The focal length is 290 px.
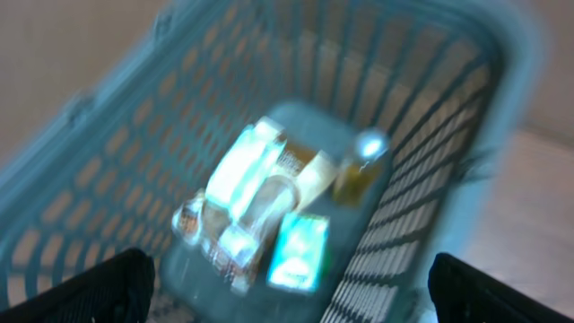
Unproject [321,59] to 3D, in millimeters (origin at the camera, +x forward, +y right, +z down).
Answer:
(399, 46, -140)

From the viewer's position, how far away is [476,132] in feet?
0.687

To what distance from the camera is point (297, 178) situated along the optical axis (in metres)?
0.426

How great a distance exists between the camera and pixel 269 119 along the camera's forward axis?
1.641ft

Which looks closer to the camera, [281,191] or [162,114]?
[162,114]

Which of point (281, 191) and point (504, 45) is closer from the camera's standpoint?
point (504, 45)

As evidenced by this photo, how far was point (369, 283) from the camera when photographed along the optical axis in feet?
0.869

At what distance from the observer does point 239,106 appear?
419mm

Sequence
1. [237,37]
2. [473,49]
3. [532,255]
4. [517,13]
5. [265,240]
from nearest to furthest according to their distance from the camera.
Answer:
1. [517,13]
2. [473,49]
3. [237,37]
4. [265,240]
5. [532,255]

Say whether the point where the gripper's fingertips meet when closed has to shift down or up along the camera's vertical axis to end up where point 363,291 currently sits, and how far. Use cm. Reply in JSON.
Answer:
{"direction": "down", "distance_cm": 8.6}

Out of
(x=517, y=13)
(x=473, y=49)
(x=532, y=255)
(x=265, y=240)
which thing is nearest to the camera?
(x=517, y=13)

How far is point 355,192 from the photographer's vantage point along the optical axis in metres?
0.371

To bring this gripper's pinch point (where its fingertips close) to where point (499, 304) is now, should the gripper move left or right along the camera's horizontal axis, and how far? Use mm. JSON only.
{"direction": "right", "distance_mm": 48}

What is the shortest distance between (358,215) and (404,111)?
0.161 meters

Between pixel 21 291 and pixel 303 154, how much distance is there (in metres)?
0.341

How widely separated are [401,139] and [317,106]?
5.67 inches

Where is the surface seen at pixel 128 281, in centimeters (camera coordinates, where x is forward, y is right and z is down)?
(8.5, -4.7, 3.5)

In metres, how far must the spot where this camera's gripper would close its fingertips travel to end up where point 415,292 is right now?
0.112

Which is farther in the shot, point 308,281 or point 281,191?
point 281,191

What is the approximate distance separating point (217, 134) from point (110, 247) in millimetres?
185

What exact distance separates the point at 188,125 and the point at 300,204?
0.617 ft

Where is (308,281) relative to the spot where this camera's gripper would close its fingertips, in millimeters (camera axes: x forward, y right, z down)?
(202, 22, 88)

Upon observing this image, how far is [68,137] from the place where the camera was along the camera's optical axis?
0.744ft

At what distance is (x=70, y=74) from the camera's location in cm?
49.3

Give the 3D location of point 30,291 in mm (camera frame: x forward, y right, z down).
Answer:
(232, -207, 104)

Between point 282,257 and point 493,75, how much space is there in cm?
25.6

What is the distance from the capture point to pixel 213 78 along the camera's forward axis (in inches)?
13.55
